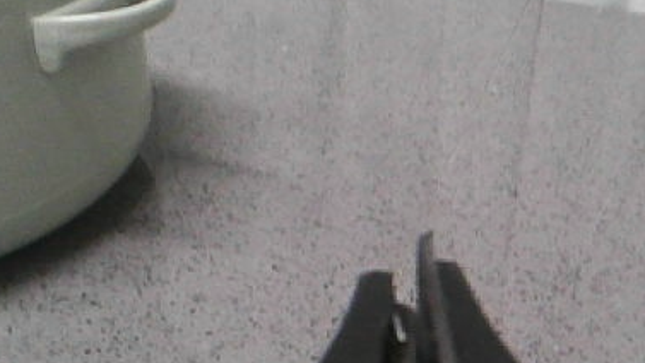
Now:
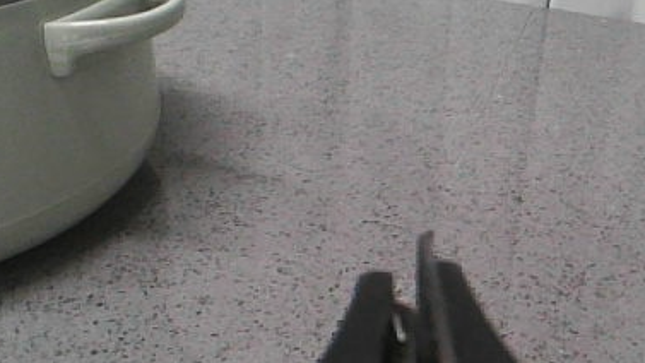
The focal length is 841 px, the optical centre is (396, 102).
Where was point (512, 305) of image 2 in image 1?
[507, 301]
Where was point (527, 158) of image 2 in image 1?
[523, 151]
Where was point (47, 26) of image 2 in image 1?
[36, 21]
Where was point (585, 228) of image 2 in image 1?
[581, 222]
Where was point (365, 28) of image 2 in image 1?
[359, 19]
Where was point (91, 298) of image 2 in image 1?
[84, 297]
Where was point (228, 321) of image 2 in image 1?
[222, 319]
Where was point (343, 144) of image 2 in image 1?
[337, 138]
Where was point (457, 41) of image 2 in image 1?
[452, 32]
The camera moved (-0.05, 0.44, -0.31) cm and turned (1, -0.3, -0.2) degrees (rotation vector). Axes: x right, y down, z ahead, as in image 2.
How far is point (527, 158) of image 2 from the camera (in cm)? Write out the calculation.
Same point in image 1: (523, 151)
Lens distortion: small
Without the rotation = (523, 151) rotated by (-1, 0.3, 0.2) degrees = (527, 166)
Shift in y = 166 - 158 = 8 px, too small to triangulate
Estimated depth ≈ 52.2 cm
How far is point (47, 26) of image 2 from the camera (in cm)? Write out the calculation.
Same point in image 1: (36, 21)
Lens distortion: small
Without the rotation = (36, 21) rotated by (-1, 0.3, 0.2) degrees = (42, 35)
Shift in y = 35 - 26 = 9 px, too small to triangulate
Estimated depth ≈ 35.0 cm
